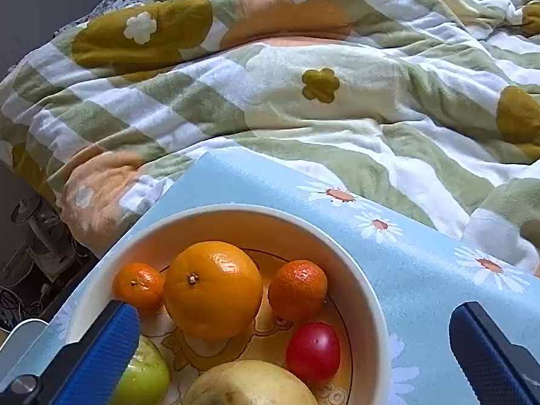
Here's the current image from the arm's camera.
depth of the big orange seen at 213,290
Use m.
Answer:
0.190 meters
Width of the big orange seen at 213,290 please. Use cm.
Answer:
5.7 centimeters
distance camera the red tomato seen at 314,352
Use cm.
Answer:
18.4 centimeters
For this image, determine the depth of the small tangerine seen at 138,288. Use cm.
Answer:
21.5 centimeters
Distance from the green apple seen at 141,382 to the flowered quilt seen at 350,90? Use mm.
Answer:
537 millimeters
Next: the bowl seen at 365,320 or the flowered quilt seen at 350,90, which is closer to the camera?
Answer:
the bowl
